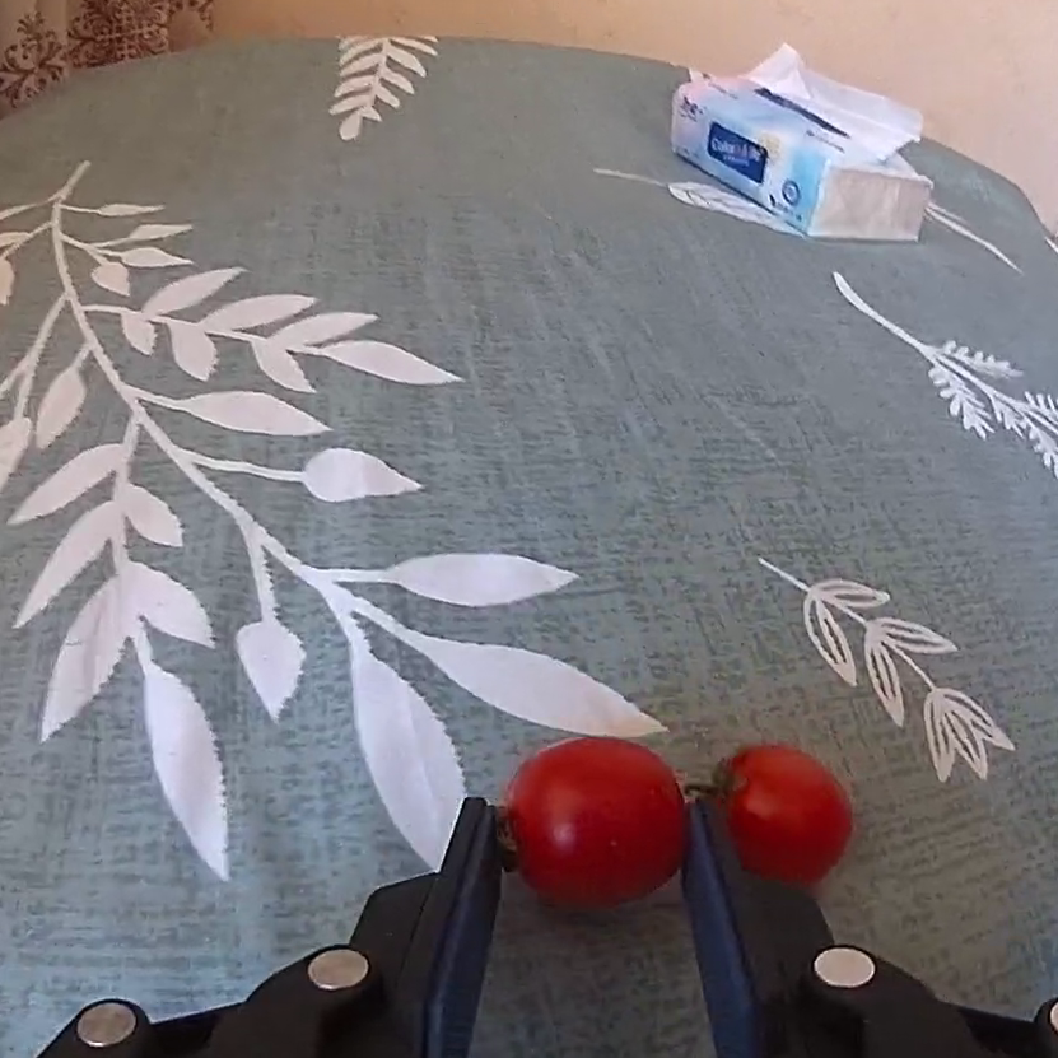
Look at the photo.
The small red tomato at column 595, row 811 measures three centimetres across.
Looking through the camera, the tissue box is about thirty-three centimetres away.
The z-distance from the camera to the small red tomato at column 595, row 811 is eleven centimetres.
